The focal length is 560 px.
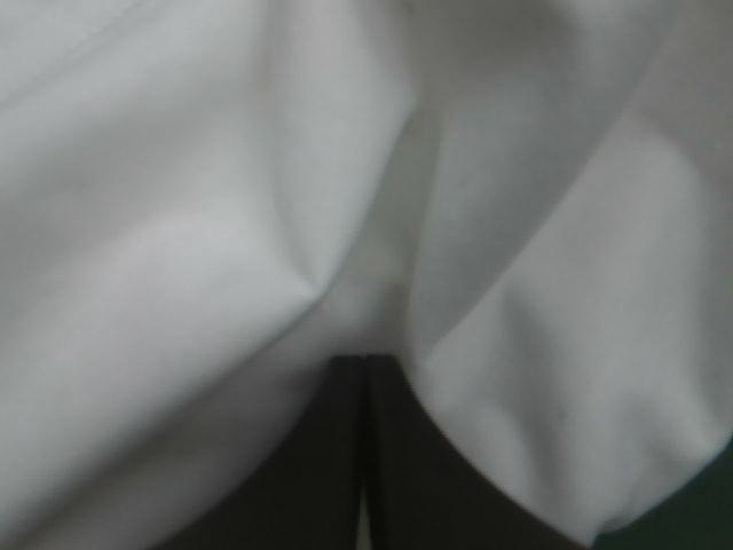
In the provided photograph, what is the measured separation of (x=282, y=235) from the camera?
0.109m

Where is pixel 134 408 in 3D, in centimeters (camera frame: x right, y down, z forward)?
(-3.9, 2.8, 9.9)

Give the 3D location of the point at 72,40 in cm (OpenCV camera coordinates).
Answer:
(-5.0, -3.6, 9.9)

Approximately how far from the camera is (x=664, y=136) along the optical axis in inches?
6.09

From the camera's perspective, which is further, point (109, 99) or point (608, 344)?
point (608, 344)

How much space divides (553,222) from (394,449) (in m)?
0.083

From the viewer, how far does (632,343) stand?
145mm

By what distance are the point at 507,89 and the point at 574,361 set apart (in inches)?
2.62

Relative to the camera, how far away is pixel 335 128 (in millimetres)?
112

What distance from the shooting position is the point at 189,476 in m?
0.110

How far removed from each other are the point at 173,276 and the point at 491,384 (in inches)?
3.03

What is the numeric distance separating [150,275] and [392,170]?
2.16 inches

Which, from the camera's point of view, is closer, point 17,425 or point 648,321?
point 17,425

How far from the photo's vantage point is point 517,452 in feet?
0.444

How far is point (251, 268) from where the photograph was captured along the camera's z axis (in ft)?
0.346

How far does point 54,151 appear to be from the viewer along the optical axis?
0.096 m

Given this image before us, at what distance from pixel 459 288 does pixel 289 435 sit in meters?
0.059

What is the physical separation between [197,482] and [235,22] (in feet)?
0.291

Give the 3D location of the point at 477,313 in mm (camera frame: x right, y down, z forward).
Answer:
(27, 16, 133)

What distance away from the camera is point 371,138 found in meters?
0.116
